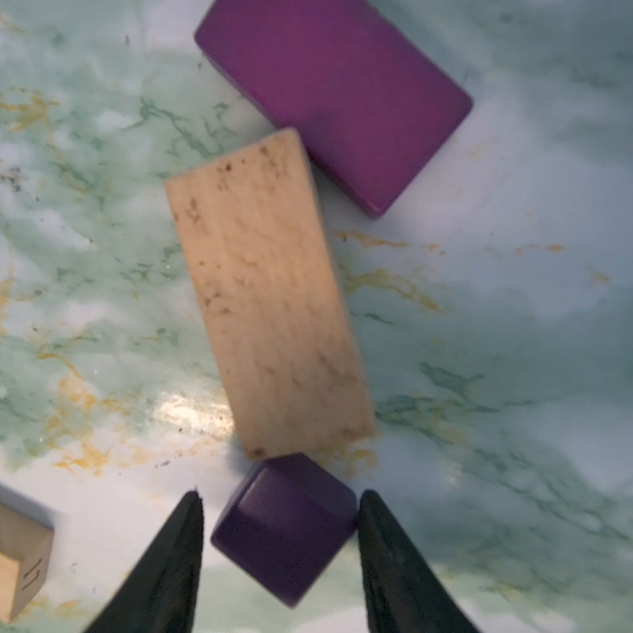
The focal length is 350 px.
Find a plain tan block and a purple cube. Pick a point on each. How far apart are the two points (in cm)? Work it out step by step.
Plain tan block: pixel (246, 201), depth ≈ 8.6 cm
Purple cube: pixel (288, 519), depth ≈ 9.4 cm
Difference in the image plane ≈ 7.8 cm
Depth difference = 9.4 − 8.6 = 0.8 cm
Straight-line distance = √(difference in the image plane² + depth difference²) = √(7.8² + 0.8²) = 7.8 cm
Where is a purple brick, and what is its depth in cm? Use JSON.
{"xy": [319, 60], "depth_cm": 9.3}
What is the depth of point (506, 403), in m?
0.104
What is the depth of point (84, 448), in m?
0.129
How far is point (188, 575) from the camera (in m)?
0.085
